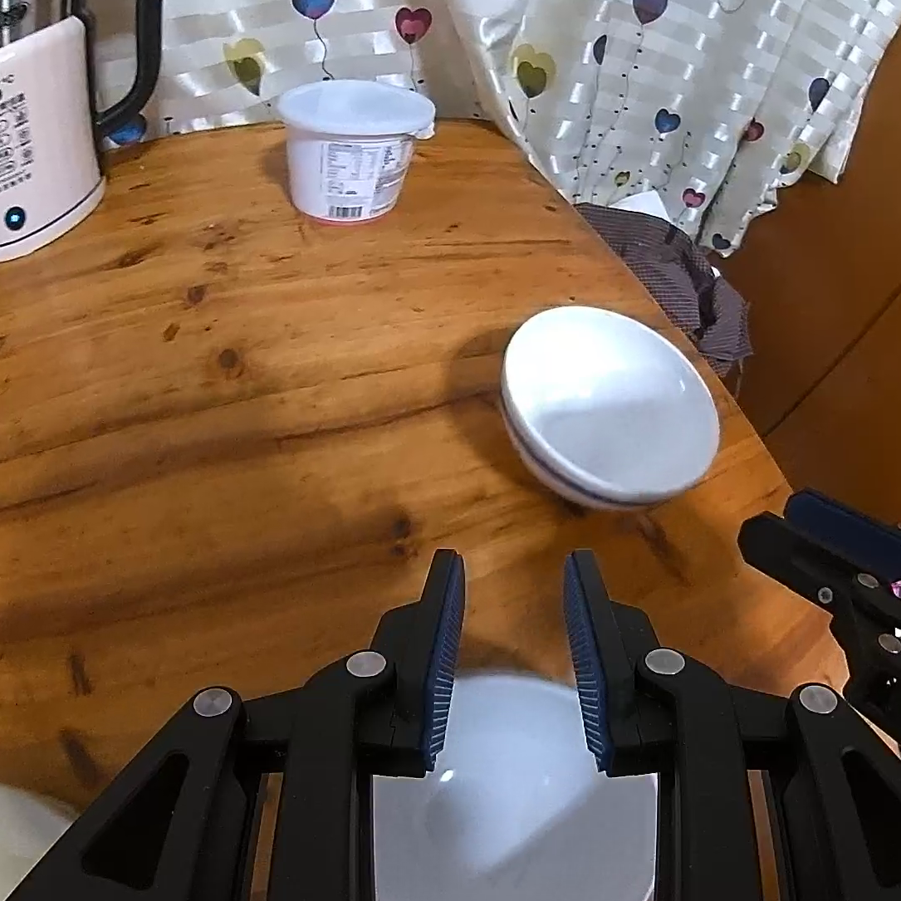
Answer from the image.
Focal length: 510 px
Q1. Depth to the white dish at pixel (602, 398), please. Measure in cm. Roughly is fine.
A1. Its depth is about 27 cm.

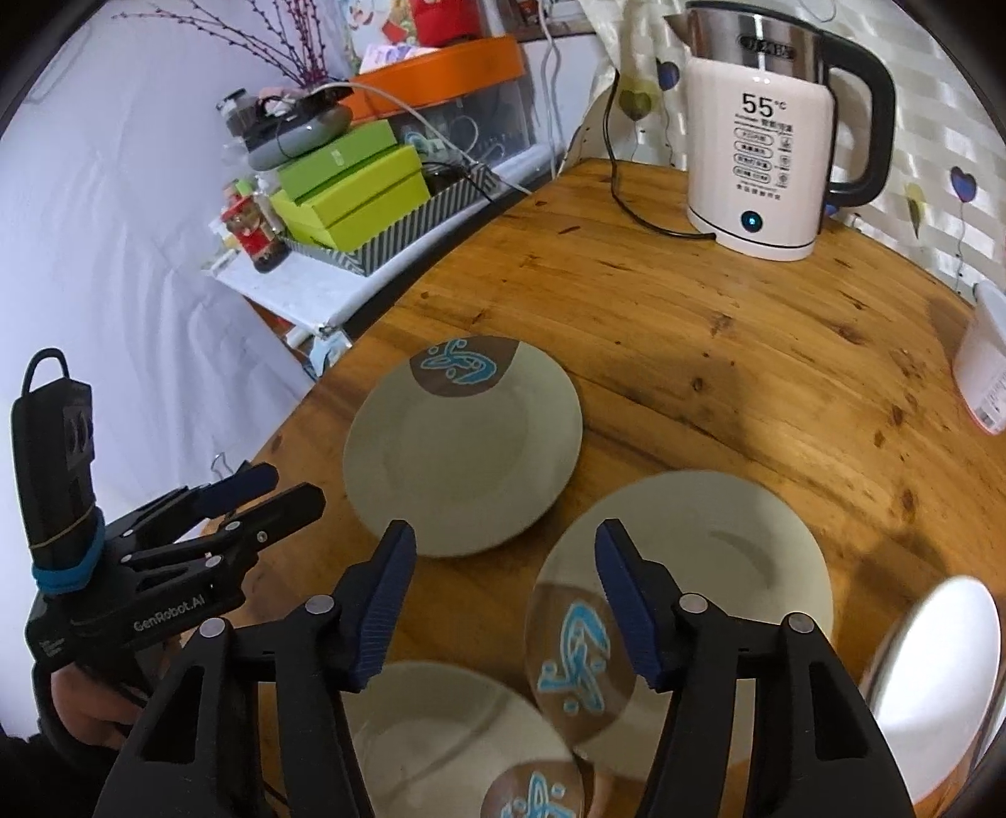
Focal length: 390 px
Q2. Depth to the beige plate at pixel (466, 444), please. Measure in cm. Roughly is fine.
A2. Its depth is about 23 cm.

